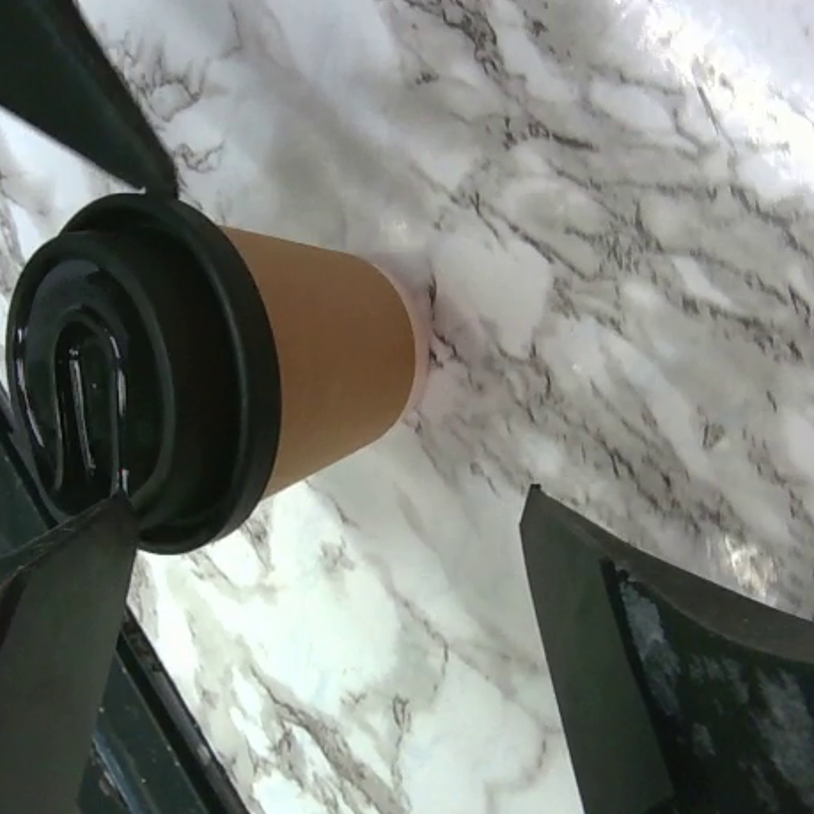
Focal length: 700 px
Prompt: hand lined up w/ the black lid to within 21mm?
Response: no

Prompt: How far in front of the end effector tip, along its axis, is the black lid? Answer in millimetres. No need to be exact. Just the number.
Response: 23

